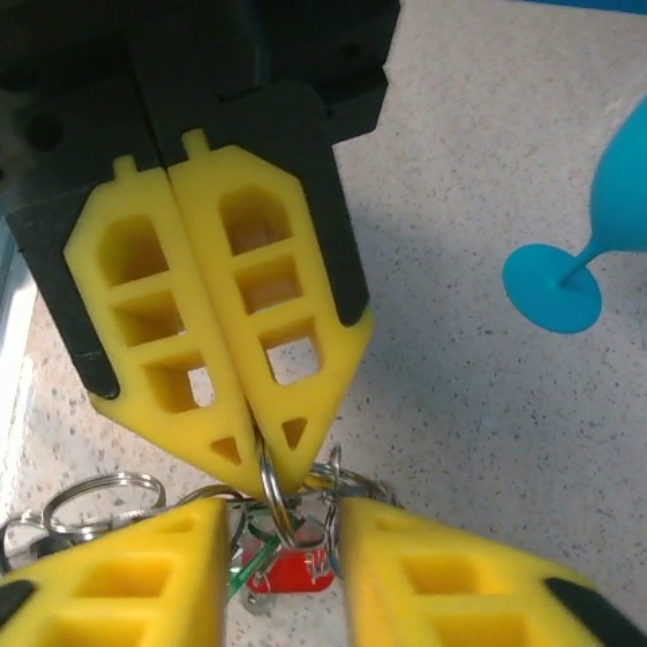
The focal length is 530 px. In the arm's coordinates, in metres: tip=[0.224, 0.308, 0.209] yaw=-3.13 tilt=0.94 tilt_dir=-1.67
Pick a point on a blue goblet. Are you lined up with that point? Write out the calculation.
Blue goblet: at (624, 202)
Going straight down, the gripper lands at: (225, 572)
Offset right in the picture ≈ 0.197 m
Offset up in the picture ≈ 0.173 m
Picture right, in the arm's axes = (cos(yaw), sin(yaw)) = (cos(-3.13), sin(-3.13)) = (-1.000, -0.012)
Picture up, in the arm's axes = (-sin(yaw), cos(yaw)) = (0.012, -1.000)
Move = offset right × picture right + offset up × picture up = 0.197 × (-1.000, -0.012) + 0.173 × (0.012, -1.000) = (-0.195, -0.175) m
New position = tip + move = (0.224, 0.308) + (-0.195, -0.175) = (0.029, 0.133) m
Length of the move = √((-0.195)² + (-0.175)²) = 0.262 m
Lined up (within 0.02 m)? 0.262 ≥ 0.02, so no
